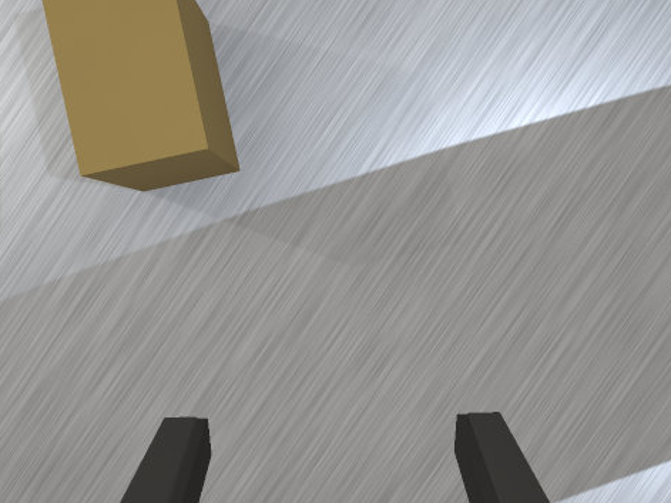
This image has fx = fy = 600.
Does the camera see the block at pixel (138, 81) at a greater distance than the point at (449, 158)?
No.
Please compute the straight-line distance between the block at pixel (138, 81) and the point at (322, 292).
0.116 m.
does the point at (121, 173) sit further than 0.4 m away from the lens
No.
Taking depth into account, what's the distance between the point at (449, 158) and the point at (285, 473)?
0.158 m.
